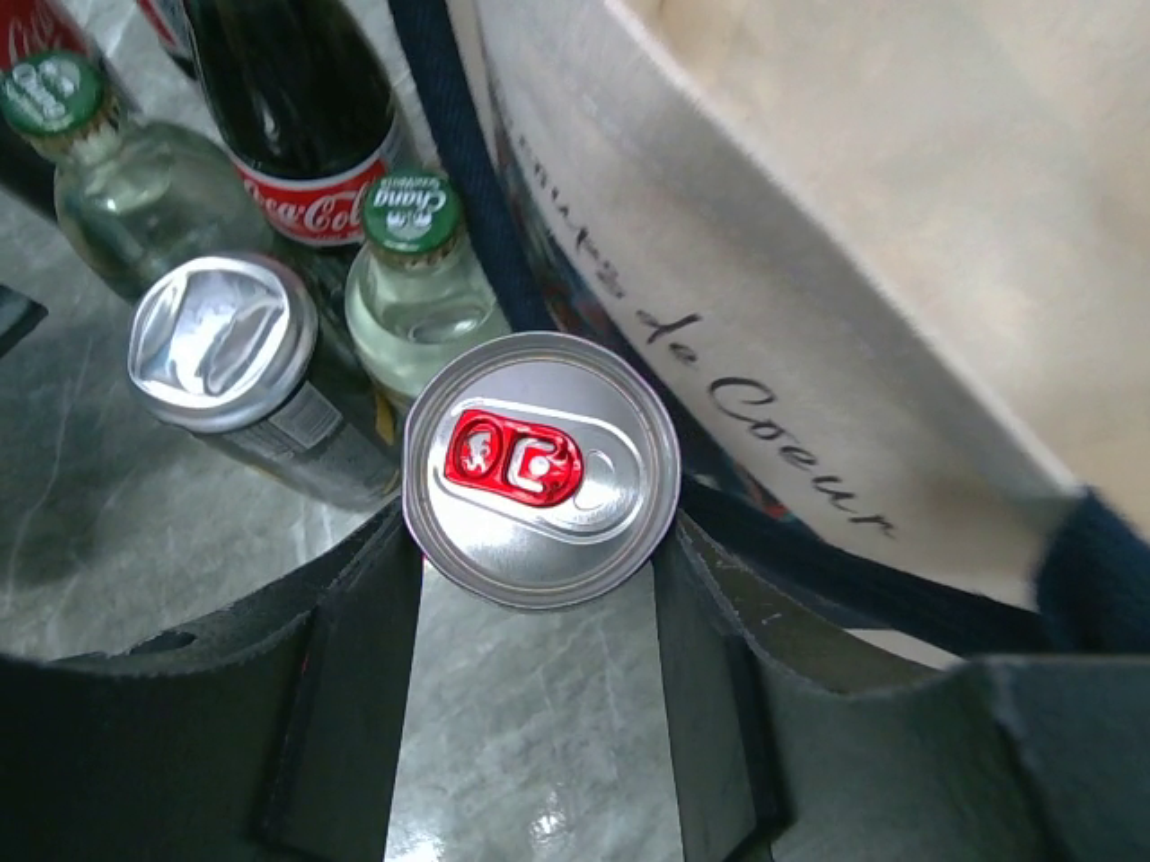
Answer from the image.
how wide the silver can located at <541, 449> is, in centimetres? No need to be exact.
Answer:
5 centimetres
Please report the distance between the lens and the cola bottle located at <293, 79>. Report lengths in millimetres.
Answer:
188 millimetres
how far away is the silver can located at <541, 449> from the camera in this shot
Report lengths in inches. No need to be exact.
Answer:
5 inches
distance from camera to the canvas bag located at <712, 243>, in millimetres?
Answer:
125 millimetres
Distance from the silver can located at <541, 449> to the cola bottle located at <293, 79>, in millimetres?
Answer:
133 millimetres
